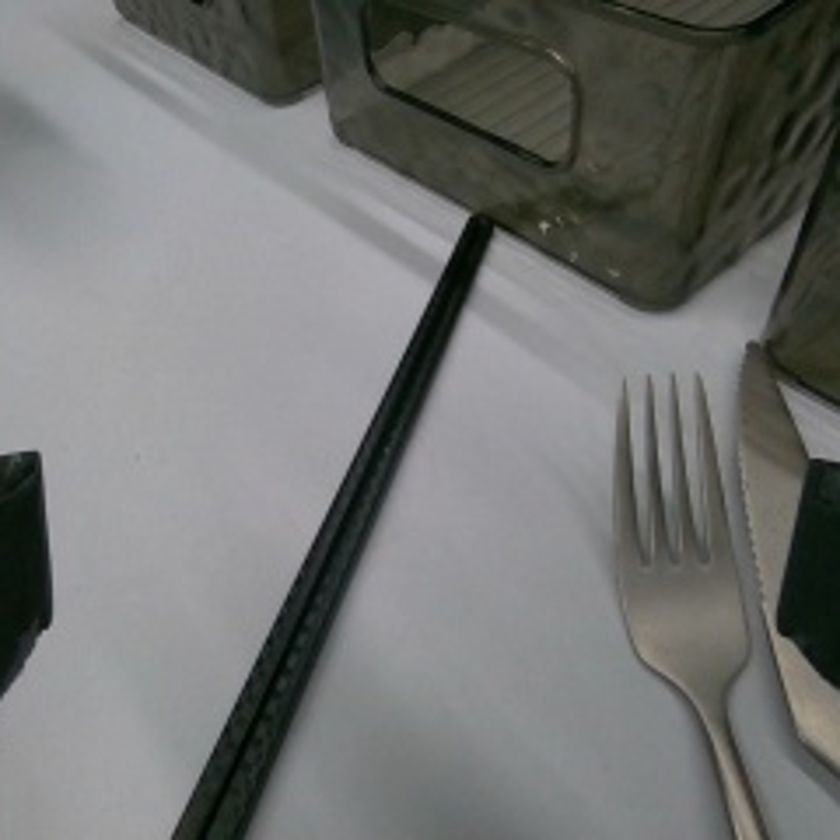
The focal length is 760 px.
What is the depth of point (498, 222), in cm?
23.6
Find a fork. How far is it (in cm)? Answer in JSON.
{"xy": [673, 561], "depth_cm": 16.2}
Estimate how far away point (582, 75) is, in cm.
17.7
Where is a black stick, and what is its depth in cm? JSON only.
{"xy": [236, 775], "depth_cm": 14.8}
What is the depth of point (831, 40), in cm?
17.0
